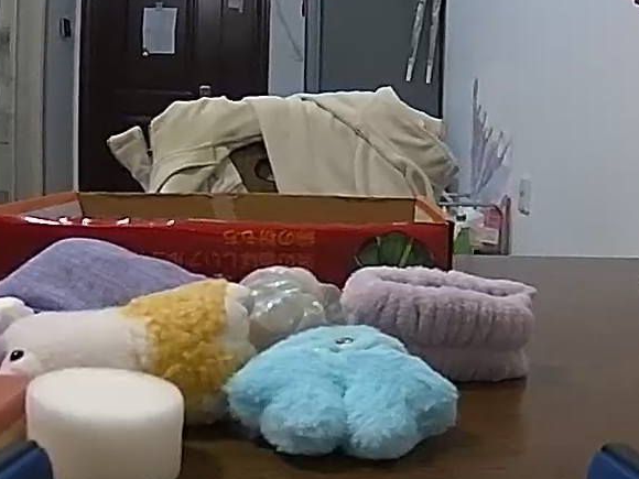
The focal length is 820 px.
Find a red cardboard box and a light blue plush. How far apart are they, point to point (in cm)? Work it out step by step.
Red cardboard box: pixel (219, 233), depth ≈ 52.4 cm
Light blue plush: pixel (335, 388), depth ≈ 32.3 cm
Gap across the image ≈ 9.8 cm
Depth gap = 52.4 - 32.3 = 20.1 cm
Total distance = √(gap across the image² + depth gap²) = √(9.8² + 20.1²) = 22.4 cm
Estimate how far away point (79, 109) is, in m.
4.928
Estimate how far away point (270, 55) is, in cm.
493.2
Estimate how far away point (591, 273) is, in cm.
75.3
